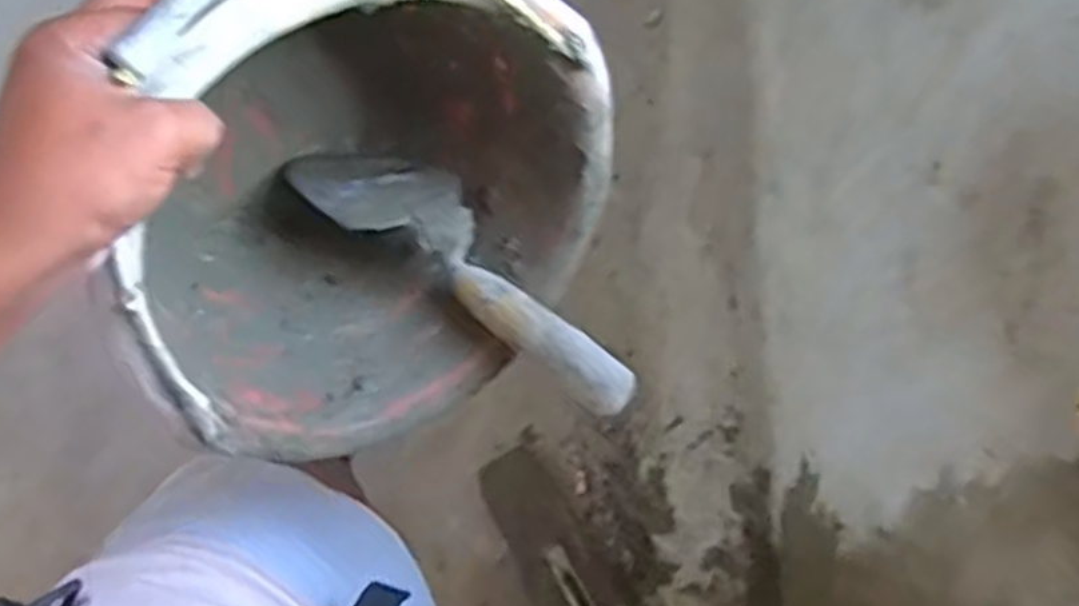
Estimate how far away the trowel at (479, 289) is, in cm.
61.3
